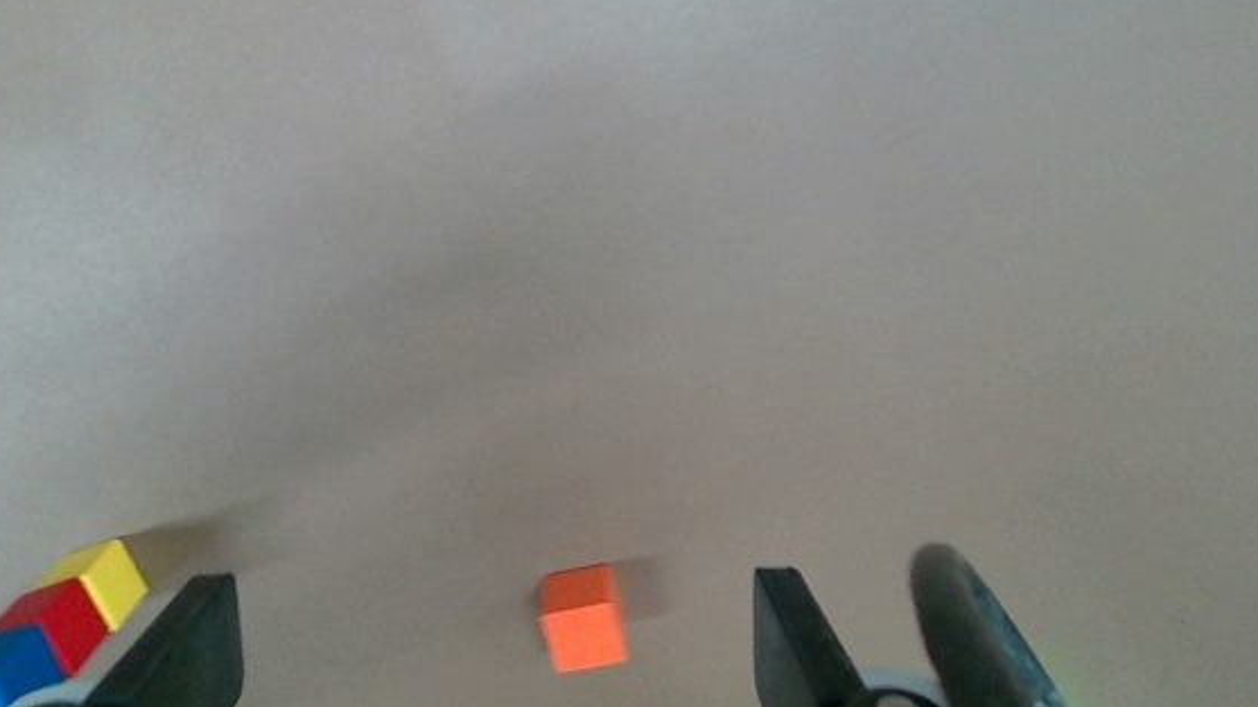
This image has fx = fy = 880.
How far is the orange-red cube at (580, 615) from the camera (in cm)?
59.0
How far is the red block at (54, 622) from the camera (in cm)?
60.6
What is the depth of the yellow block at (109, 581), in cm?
63.9
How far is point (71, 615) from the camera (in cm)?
59.2
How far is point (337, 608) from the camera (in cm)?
67.1
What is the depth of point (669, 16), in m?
0.54
